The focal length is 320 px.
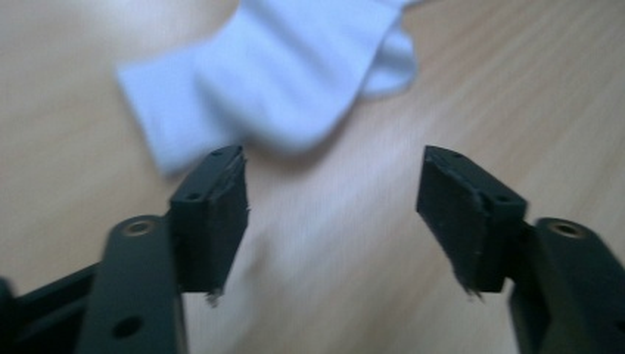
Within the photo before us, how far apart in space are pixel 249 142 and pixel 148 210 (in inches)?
2.18

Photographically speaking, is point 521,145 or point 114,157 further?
point 521,145

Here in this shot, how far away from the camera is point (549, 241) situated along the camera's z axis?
6.7cm

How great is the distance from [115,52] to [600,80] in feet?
0.939

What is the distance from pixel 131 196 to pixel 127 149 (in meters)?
0.025

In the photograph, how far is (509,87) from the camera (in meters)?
0.188

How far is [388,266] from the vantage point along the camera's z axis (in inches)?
5.40

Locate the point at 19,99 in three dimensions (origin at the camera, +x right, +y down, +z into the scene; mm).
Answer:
(-143, -38, 155)

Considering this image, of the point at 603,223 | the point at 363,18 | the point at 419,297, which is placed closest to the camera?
the point at 419,297

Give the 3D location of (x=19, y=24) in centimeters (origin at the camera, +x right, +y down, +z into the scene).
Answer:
(-16.1, -8.4, 17.5)

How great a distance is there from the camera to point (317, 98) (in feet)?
0.551

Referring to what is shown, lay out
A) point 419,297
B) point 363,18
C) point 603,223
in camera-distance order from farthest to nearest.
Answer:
point 363,18
point 603,223
point 419,297

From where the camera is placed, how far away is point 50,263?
125 millimetres

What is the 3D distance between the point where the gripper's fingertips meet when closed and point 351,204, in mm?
40

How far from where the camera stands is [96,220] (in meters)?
0.133

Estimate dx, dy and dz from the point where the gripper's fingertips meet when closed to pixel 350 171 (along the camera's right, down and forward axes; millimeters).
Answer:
(8, -5, 44)

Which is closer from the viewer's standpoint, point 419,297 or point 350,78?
point 419,297

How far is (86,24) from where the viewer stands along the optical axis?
178 millimetres

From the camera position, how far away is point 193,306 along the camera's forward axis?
12.6 centimetres

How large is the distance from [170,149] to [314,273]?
0.291 ft

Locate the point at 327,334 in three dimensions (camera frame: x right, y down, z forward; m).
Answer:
(0.006, 0.061, 0.124)

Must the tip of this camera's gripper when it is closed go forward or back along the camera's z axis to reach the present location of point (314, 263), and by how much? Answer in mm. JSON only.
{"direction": "forward", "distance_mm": 24}

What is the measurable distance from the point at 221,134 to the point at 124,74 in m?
0.065

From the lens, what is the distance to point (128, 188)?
14.0 centimetres

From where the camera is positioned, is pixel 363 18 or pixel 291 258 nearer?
pixel 291 258

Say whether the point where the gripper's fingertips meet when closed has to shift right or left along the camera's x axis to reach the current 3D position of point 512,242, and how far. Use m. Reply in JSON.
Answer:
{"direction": "right", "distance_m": 0.036}

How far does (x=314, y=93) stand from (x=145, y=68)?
0.093 m
